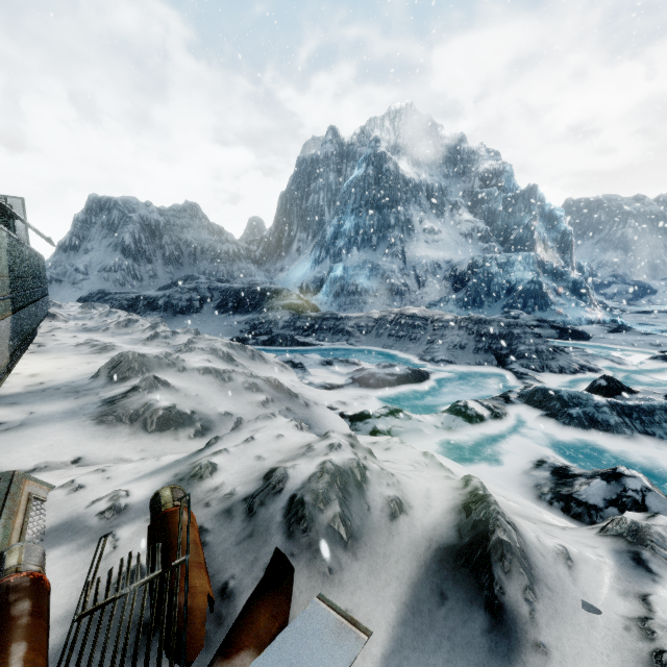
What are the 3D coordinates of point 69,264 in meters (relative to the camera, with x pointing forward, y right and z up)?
(29.84, -23.64, 6.20)

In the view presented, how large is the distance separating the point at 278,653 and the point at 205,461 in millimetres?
1801

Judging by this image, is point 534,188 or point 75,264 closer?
point 75,264

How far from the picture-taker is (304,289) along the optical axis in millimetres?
32688

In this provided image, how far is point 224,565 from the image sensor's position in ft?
6.86

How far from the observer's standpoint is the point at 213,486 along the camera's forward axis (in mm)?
2754

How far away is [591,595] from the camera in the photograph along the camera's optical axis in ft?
6.77

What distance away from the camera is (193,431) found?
4.66 m

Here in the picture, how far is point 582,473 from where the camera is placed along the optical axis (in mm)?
4371

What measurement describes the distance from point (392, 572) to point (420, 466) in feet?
6.27

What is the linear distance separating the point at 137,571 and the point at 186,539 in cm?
27

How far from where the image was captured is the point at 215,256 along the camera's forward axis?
3500 centimetres

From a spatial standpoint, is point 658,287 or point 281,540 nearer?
point 281,540

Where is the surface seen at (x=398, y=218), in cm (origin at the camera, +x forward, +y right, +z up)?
(3669, 717, 1267)

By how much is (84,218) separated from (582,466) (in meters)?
42.1

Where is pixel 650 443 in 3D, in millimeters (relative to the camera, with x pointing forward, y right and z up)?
(5949, 5661, -1961)

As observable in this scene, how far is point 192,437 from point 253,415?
3.64 feet

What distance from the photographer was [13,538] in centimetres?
216

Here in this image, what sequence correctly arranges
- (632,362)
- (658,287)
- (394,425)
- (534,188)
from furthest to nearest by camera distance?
1. (658,287)
2. (534,188)
3. (632,362)
4. (394,425)

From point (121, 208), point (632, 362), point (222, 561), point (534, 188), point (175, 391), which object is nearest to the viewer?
point (222, 561)

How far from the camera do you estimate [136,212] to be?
113ft

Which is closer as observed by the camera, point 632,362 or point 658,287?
point 632,362

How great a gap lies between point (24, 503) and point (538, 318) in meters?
21.6
